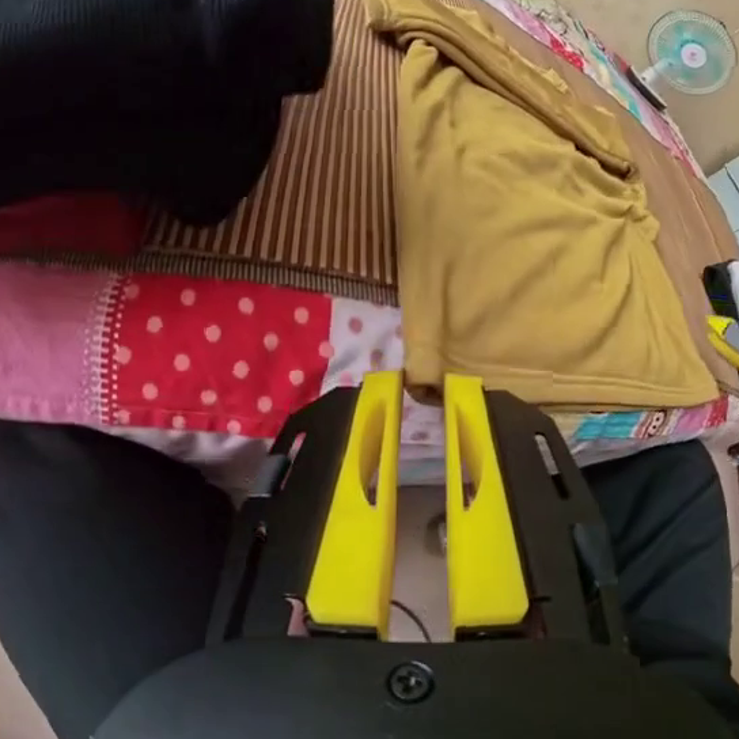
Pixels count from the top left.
Query: When you look at this photo, can you tell me which of the two, the patchwork quilt at (178, 344) or the striped mat at (334, 181), is positioned farther away from the camera that took it? Reply in plain English.
Result: From the camera's viewpoint, the farther of the patchwork quilt at (178, 344) and the striped mat at (334, 181) is the striped mat.
Query: Depth to pixel (332, 143), please. Reply in plain English.
Result: The estimated depth of pixel (332, 143) from the camera is 0.294 m.
Query: Depth-wise, pixel (552, 163) or pixel (412, 288): which comes first? Reply in plain English.
Result: For pixel (552, 163) versus pixel (412, 288), closer to the camera is pixel (412, 288).
Query: I want to know how far pixel (170, 291) is from the camera. Reply in plain English.
Result: Pixel (170, 291) lies at roughly 0.213 m from the camera.
Query: Give me the range from the camera to pixel (116, 328). Reply in plain English.
Result: Pixel (116, 328) has a depth from the camera of 0.198 m.
Query: Compute the depth of pixel (343, 311) in camera coordinates. Reply in plain English.
Result: The distance between the lens and pixel (343, 311) is 0.251 m.
Query: How distant is the striped mat at (334, 181) from the patchwork quilt at (178, 344)? Reply in plain English.
Result: From the patchwork quilt at (178, 344) to the striped mat at (334, 181) it is 0.169 m.
